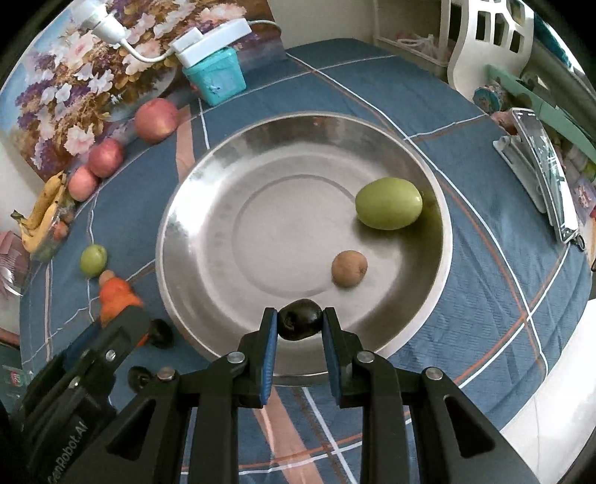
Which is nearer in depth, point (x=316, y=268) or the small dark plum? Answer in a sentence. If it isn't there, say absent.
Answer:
The small dark plum is closer to the camera.
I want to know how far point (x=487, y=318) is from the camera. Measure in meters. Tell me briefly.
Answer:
Around 0.128 metres.
